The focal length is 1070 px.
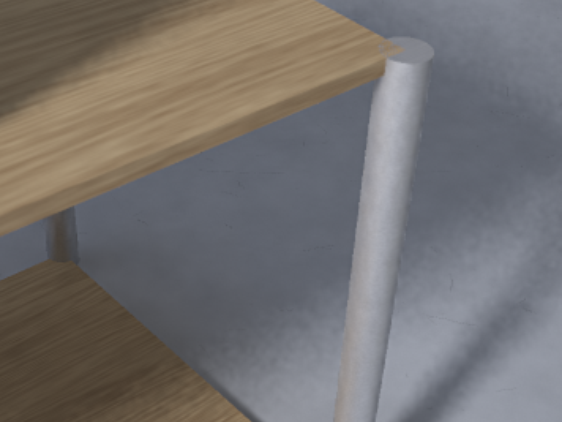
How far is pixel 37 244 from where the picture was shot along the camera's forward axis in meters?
0.736

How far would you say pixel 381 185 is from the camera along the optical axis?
1.395 feet

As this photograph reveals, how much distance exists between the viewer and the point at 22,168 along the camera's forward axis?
0.327m

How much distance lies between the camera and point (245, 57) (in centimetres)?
39.0

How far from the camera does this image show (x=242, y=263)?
2.396 feet
